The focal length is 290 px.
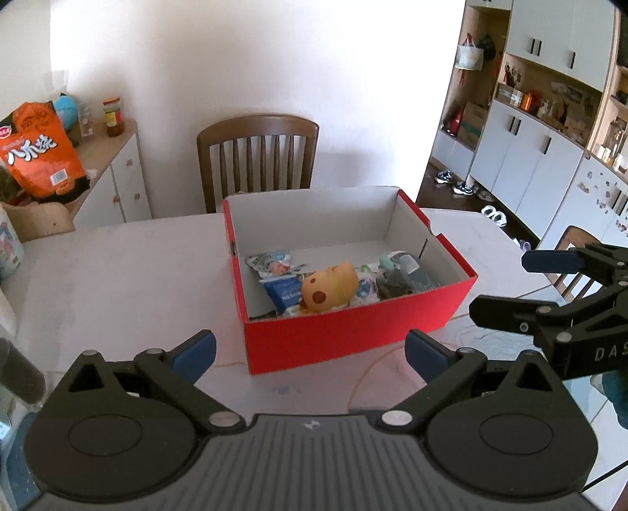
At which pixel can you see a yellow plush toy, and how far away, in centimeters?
[329,287], 30.8 centimeters

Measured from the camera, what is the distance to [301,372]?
12.87 inches

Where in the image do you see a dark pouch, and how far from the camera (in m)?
(408,275), 0.389 m

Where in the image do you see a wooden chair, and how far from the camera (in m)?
[257,157], 1.077 m

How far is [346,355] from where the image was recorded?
34.8cm

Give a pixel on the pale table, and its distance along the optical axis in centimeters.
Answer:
(118, 275), 39.7 centimeters

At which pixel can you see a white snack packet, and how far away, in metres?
[269, 261], 0.420 metres

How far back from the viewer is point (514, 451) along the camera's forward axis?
0.040m

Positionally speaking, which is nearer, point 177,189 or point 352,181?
point 177,189

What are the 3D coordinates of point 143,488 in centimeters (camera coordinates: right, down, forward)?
(-3.0, 4.0, 3.4)

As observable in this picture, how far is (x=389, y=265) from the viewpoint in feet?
1.296

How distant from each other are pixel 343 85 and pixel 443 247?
900 millimetres

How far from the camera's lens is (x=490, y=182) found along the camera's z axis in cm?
219.1

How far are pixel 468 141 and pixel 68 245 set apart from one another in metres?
2.944

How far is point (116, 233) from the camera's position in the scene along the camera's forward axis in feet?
1.528

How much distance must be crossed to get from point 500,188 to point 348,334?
8.187ft

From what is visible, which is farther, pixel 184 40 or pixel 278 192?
pixel 184 40

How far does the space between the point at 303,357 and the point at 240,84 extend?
38.24 inches

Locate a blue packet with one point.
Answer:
(283,295)

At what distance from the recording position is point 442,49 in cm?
91.0

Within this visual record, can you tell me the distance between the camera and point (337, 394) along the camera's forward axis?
0.311 meters

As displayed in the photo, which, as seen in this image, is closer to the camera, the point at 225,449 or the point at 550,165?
the point at 225,449

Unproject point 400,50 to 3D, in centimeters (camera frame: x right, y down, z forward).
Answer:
(35.7, -83.8, 90.3)
